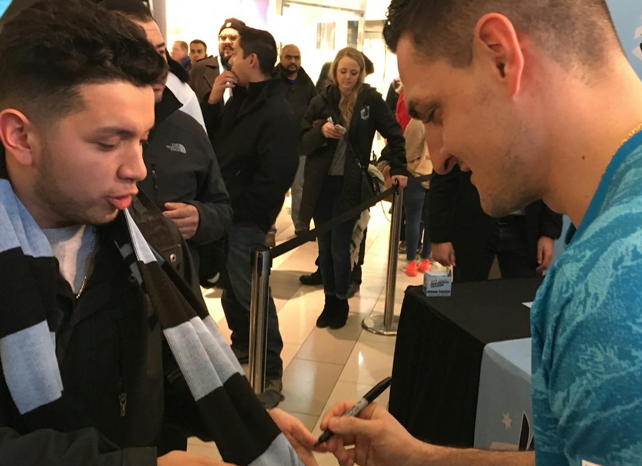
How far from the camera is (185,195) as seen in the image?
8.06ft

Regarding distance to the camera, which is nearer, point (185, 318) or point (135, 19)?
point (185, 318)

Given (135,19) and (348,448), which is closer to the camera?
(348,448)

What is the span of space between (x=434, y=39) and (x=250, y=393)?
2.42 feet

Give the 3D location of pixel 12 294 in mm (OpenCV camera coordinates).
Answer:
(-498, 99, 1000)

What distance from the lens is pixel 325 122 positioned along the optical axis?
4.42 m

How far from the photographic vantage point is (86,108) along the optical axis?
3.58 feet

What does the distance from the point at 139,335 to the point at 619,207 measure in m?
0.93

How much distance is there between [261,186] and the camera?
340cm

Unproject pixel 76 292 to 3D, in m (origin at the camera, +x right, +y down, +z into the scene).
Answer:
(-0.46, 0.11, 1.16)

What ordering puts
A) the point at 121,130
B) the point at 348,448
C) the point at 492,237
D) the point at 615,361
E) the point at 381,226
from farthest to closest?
the point at 381,226, the point at 492,237, the point at 348,448, the point at 121,130, the point at 615,361

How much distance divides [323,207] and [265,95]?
126 cm

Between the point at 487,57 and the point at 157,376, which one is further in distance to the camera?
the point at 157,376

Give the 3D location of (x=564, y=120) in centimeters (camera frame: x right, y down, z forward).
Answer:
(34, -16, 83)

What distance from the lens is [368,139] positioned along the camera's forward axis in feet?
14.4

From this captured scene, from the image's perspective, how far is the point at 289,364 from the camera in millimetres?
3794

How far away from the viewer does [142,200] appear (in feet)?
4.71

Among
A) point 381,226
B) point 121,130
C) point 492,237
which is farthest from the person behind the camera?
point 381,226

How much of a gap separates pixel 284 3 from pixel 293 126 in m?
7.81

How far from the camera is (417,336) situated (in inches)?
98.0

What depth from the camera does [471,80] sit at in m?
0.91

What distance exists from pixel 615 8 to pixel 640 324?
341 cm

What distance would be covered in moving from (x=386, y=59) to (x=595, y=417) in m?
11.9
